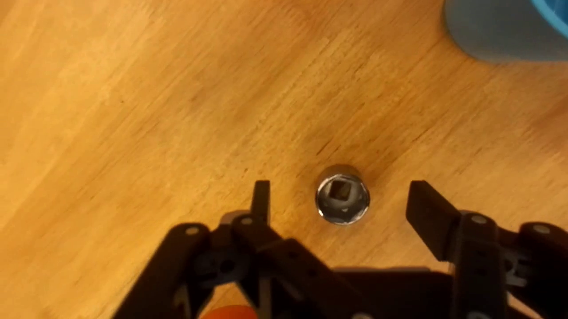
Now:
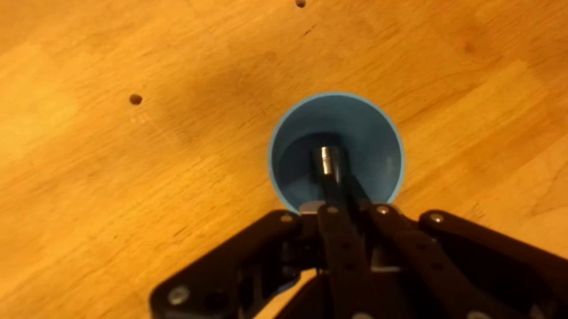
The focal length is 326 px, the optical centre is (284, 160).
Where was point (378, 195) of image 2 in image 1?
moved
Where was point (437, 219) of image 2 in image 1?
on the gripper
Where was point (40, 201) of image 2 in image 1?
[147, 144]
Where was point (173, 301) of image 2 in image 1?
on the gripper
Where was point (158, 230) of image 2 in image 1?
[295, 151]
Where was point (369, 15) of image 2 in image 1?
out of view
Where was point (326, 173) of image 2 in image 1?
moved
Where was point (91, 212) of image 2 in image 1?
[208, 145]
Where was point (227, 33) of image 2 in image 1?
out of view
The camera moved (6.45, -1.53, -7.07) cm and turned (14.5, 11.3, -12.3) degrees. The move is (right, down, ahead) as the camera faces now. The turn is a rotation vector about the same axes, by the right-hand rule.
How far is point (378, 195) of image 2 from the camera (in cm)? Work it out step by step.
Match in image 1: it moved, so can't triangulate
Depth by eye ≈ 19.1 cm
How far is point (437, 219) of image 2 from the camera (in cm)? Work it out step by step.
Match in image 1: it moves with the camera, so can't triangulate
Depth by eye ≈ 11.9 cm
